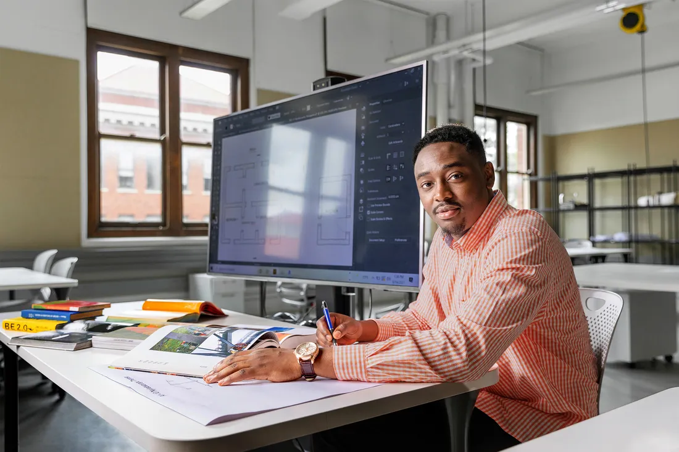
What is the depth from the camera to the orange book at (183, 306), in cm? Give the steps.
Edges: (143, 303), (222, 309)
True size across the view ≈ 24.8 cm
Size in pixels = √((222 - 143)² + (309 - 303)²) = 79 px
Focal length ≈ 550 px
Distance = focal length · true size / size in pixels = 550 · 24.8 / 79 = 172.7 cm
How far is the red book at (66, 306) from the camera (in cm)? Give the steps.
Edges: (33, 303), (108, 307)
True size across the view ≈ 22.0 cm
Size in pixels = √((108 - 33)² + (307 - 303)²) = 75 px
Distance = focal length · true size / size in pixels = 550 · 22.0 / 75 = 161.3 cm
